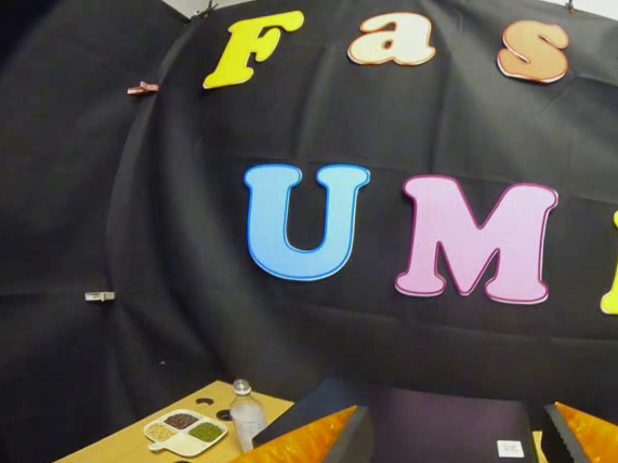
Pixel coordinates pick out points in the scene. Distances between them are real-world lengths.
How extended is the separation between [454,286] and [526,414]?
399 mm

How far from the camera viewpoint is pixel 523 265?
0.650 m

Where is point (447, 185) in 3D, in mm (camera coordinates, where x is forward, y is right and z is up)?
(723, 294, 119)

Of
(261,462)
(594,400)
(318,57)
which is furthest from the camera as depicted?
(318,57)

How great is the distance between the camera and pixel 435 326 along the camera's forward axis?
2.338 feet

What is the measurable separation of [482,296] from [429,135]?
0.435m

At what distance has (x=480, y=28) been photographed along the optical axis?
71.8cm

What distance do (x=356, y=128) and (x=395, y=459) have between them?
0.758 m

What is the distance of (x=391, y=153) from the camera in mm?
778

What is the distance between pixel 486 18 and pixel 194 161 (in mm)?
900

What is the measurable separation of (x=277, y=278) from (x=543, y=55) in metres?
0.926

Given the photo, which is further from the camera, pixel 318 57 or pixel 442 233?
pixel 318 57

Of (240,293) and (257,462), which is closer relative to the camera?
(257,462)

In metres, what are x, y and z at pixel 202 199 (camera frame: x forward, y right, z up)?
(0.940, -0.298, 0.101)

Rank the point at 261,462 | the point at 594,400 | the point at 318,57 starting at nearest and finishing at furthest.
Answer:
the point at 261,462 < the point at 594,400 < the point at 318,57

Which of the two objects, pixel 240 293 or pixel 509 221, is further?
pixel 240 293

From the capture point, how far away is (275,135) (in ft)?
2.921

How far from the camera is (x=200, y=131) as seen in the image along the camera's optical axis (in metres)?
0.979

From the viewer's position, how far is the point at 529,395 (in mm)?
606

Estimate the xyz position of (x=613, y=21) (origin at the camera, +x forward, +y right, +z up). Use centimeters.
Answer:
(58.9, 77.5, 80.2)

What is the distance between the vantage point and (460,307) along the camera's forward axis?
69.5 centimetres

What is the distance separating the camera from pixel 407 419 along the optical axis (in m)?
0.365

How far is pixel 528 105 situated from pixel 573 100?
12.6 centimetres
